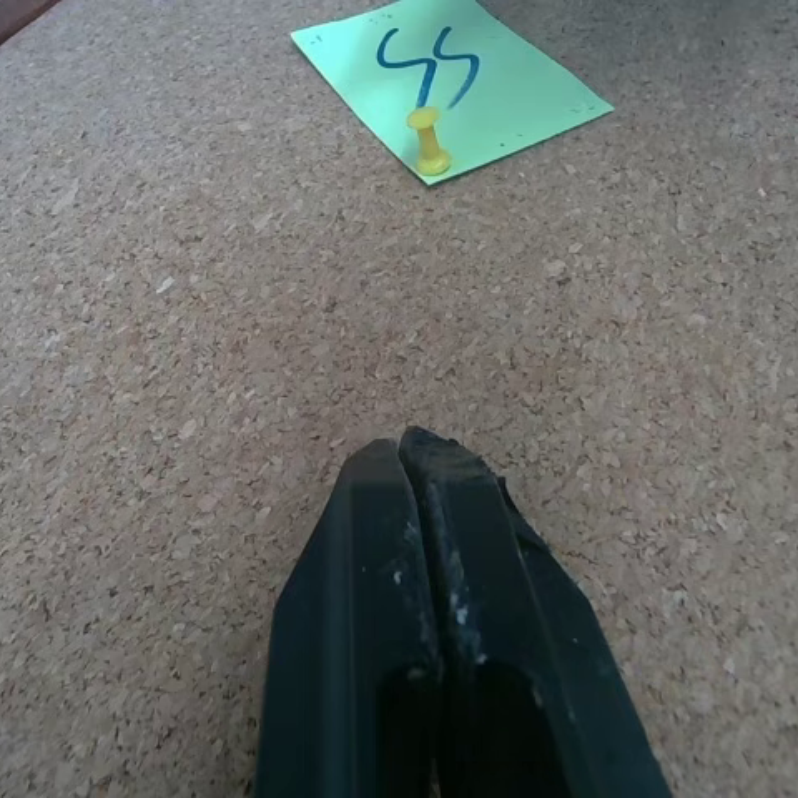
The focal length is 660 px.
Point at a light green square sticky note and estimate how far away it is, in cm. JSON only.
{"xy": [403, 57], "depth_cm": 17.1}
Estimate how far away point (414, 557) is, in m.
0.068
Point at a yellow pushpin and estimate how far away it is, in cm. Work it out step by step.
Position in the image: (436, 158)
Edge pixels: (421, 109), (436, 175)
Span in pixels = √((436 − 421)² + (175 − 109)²) = 68 px
True span ≈ 1.4 cm
Depth = focal length × true span ÷ span in pixels = 660 × 1.4 ÷ 68 = 13.6 cm
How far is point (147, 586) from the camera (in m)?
0.099
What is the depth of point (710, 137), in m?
0.142
